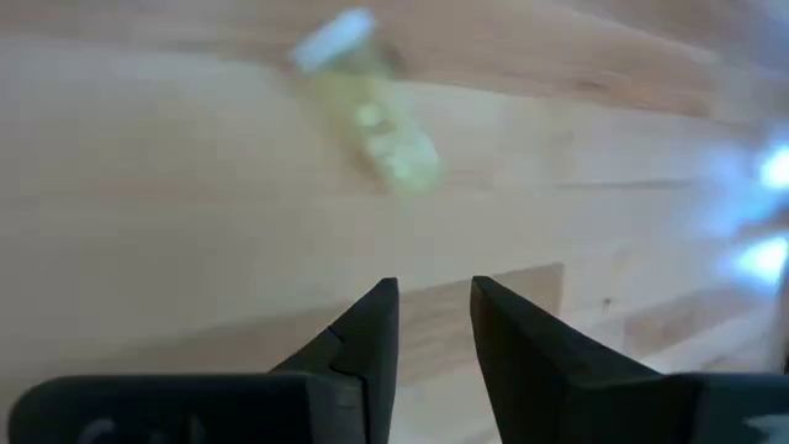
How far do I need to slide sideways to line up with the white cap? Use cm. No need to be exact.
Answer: left: 3
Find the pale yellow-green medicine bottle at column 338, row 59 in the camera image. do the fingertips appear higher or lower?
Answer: lower
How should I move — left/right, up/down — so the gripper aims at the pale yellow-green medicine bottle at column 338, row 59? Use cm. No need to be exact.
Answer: left: 3, up: 6
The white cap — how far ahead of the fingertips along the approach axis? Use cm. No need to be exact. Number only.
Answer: 6
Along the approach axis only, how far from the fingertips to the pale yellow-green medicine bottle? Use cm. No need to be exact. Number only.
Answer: 6
